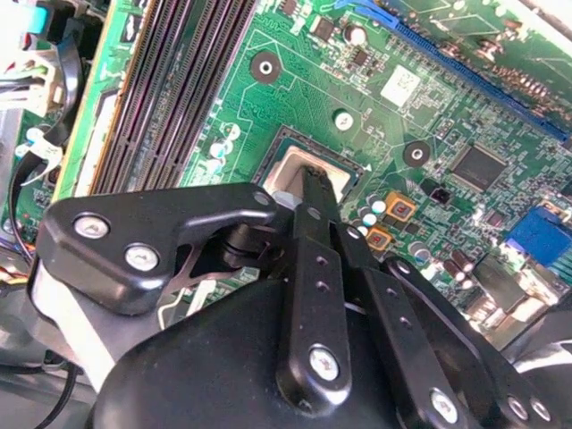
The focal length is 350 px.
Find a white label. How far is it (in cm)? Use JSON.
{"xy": [404, 82], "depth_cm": 14.4}
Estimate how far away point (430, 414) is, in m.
0.063
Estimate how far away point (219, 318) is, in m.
0.069
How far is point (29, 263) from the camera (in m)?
0.165
